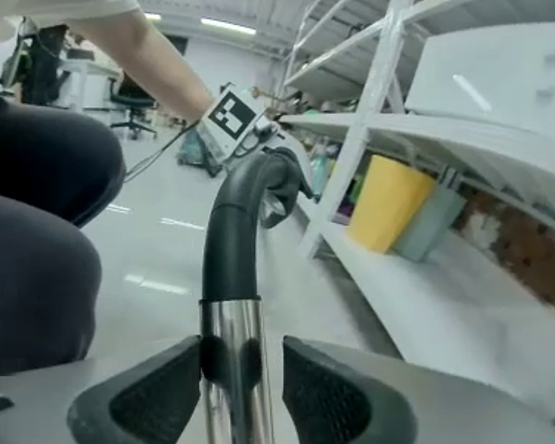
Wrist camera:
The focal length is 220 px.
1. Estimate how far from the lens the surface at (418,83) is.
22.3 in.
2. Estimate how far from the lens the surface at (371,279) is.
23.1 in.
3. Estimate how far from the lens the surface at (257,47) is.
211.6 in.
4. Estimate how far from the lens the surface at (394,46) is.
25.8 in.
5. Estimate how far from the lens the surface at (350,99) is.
85.9 in.
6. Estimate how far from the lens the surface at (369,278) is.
23.5 in.
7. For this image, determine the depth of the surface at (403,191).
25.9 in.
